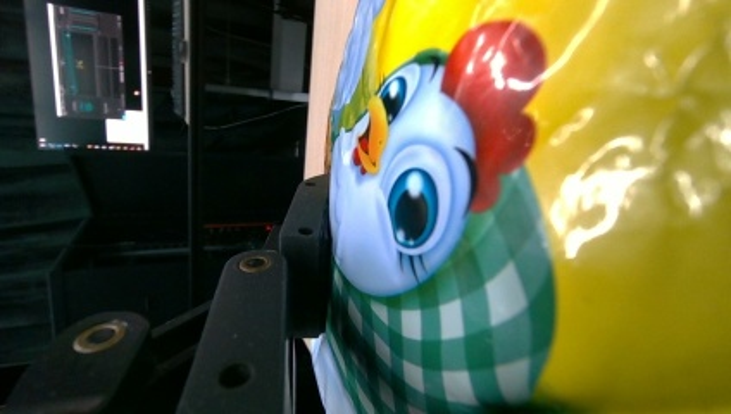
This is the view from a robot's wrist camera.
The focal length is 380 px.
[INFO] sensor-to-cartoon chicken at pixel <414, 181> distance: 0.2 feet.
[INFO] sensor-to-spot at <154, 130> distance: 5.2 feet.
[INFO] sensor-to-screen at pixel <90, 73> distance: 4.7 feet.
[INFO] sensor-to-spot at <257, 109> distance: 5.9 feet.
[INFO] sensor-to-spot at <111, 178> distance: 5.5 feet.
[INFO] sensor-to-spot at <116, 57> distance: 4.7 feet.
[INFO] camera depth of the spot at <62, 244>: 6.6 feet.
